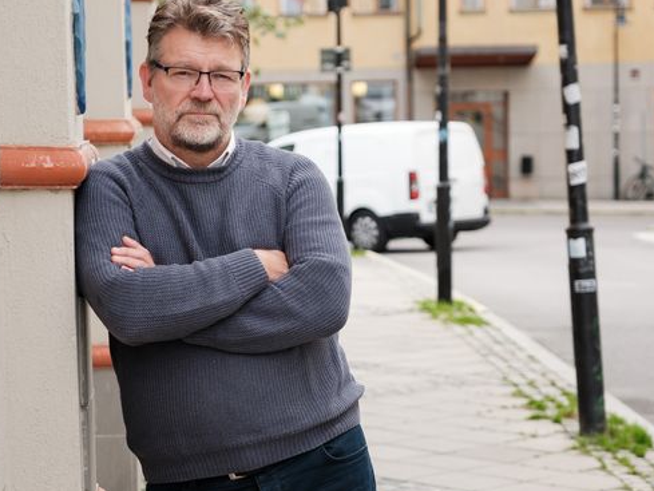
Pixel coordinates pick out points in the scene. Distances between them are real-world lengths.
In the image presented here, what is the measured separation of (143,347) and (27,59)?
635mm

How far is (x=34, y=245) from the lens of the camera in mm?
3563

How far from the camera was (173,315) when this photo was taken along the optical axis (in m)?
3.34

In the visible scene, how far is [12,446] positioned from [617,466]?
504cm

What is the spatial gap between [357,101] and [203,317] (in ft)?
139

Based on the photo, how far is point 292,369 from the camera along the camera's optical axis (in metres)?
3.44

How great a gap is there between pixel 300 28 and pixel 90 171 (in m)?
42.0

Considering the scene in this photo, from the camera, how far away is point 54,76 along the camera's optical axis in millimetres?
3611

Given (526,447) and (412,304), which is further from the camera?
(412,304)

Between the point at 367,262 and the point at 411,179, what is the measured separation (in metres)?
3.13

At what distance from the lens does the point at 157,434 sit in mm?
3401

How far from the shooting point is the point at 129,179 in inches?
139

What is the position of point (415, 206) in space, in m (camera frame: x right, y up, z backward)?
(1.31, 0.57, -26.50)

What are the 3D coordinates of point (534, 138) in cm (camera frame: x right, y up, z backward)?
(521, 269, -4493)

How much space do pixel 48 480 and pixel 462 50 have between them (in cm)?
4121

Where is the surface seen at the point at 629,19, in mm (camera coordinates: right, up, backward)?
(7603, 5686, -44898)

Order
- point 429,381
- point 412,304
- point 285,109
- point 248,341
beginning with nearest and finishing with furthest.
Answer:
point 248,341, point 429,381, point 412,304, point 285,109

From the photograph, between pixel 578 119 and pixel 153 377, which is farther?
pixel 578 119

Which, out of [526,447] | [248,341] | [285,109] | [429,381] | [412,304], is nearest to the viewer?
[248,341]

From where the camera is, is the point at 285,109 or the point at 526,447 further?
the point at 285,109

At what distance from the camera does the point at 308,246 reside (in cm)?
354

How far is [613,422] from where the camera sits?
9239 mm

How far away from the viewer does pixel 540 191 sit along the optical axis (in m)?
44.9
